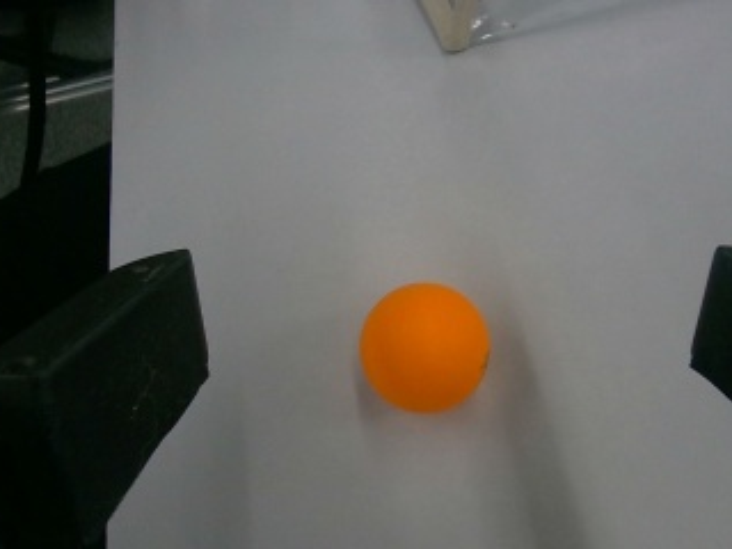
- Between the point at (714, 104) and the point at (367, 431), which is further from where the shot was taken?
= point at (714, 104)
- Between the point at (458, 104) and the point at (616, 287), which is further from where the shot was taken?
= point at (458, 104)
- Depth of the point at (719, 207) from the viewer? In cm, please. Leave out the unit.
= 17.7
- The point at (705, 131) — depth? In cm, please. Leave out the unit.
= 19.1
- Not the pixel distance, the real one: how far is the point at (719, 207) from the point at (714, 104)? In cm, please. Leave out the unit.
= 5.1
